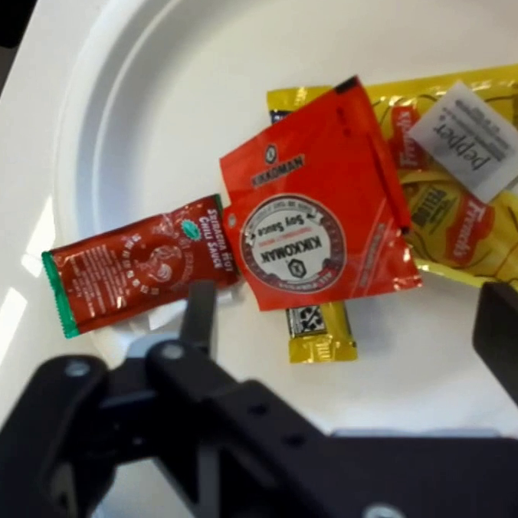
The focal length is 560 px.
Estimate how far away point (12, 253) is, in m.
0.27
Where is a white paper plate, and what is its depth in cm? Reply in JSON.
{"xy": [164, 113], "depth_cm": 23.3}
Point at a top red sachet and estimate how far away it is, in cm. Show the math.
Location: (318, 204)
Opposite edges: (285, 117), (340, 300)
Span in pixels = √((340 − 285)² + (300 − 117)²) = 191 px
Real span ≈ 6.4 cm
Depth = focal length × real span / span in pixels = 560 × 6.4 / 191 = 18.8 cm
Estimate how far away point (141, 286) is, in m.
0.23
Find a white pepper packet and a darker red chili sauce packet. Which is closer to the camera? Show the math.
White pepper packet: at (476, 140), depth ≈ 19.6 cm
Darker red chili sauce packet: at (141, 266), depth ≈ 22.8 cm
Comparison: 19.6 < 22.8
Closer to the camera: white pepper packet
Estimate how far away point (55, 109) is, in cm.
25.0
